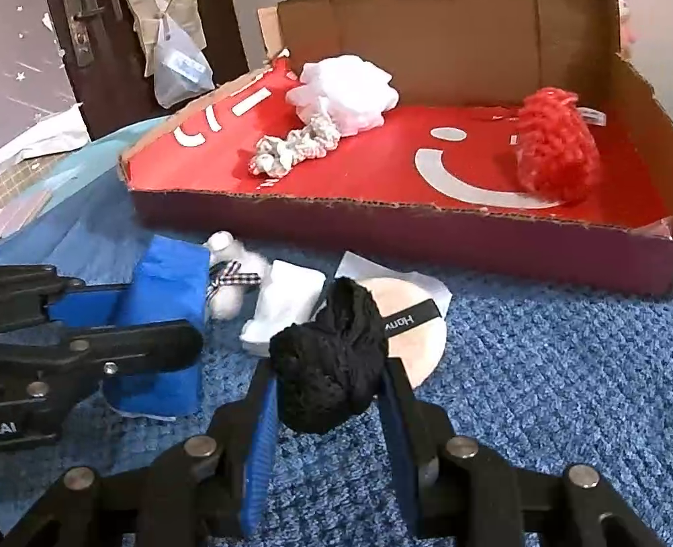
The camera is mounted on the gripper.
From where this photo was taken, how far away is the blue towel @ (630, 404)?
The distance from the camera to the blue towel @ (630, 404) comes out to 124 millimeters.
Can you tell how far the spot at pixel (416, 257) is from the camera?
The distance between the lens and the spot at pixel (416, 257) is 206 millimeters.
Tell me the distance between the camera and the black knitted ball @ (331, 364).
The z-distance from the camera to the black knitted ball @ (331, 364) is 105 millimeters.
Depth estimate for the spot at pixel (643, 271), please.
Looking through the camera, the spot at pixel (643, 271) is about 149 millimeters away.
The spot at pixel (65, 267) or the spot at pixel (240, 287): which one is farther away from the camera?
Looking at the spot at pixel (65, 267) and the spot at pixel (240, 287), the one further back is the spot at pixel (65, 267).
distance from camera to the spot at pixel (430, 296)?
The spot at pixel (430, 296) has a depth from the camera of 169 millimeters.
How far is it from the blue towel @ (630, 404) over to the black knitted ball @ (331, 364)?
The distance separating the blue towel @ (630, 404) and the black knitted ball @ (331, 364) is roughly 121 millimeters.
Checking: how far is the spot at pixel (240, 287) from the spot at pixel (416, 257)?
Going straight from the spot at pixel (240, 287) to the spot at pixel (416, 257) covers 92 millimeters.
